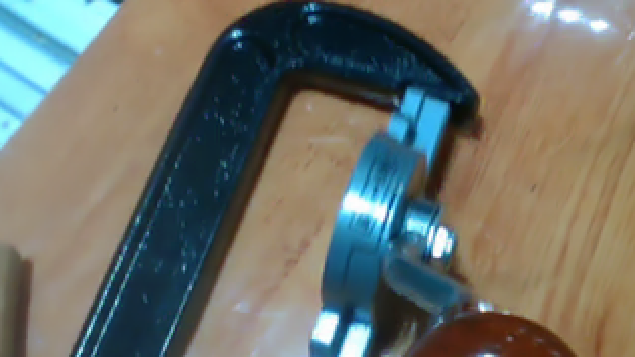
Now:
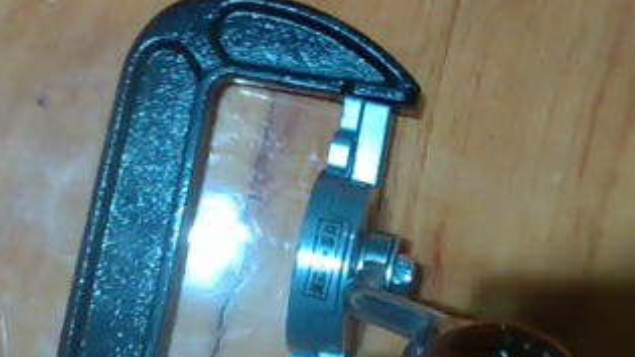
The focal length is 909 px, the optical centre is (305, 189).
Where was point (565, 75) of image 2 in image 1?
out of view
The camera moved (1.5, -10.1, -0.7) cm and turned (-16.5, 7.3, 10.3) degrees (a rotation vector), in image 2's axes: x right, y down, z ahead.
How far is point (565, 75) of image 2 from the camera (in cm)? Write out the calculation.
In image 1: out of view, so can't triangulate
Estimated depth ≈ 43.0 cm
